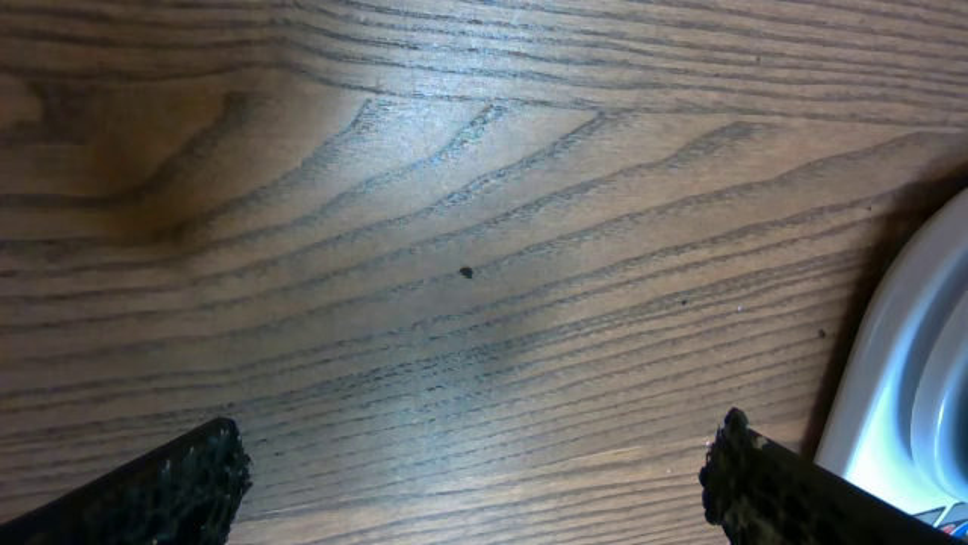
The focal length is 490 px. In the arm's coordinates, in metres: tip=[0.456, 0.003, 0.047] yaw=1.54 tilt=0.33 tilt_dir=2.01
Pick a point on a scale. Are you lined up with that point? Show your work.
Scale: pixel (896, 433)
Going straight down, the gripper lands at: (429, 333)
Error right in the picture: about 0.189 m
Error up in the picture: about -0.061 m
Picture right, in the arm's axes = (cos(yaw), sin(yaw)) = (cos(1.54), sin(1.54)) = (0.031, 1.000)
Picture up, in the arm's axes = (-sin(yaw), cos(yaw)) = (-1.000, 0.031)
Move = error right * picture right + error up * picture up = 0.189 * (0.031, 1.000) + (-0.061) * (-1.000, 0.031) = (0.067, 0.187) m
Goal = tip + move = (0.456, 0.003) + (0.067, 0.187) = (0.523, 0.190) m
Distance to move = sqrt(0.067^2 + 0.187^2) = 0.199 m
Lined up (within 0.02 m)? 0.199 >= 0.02, so no
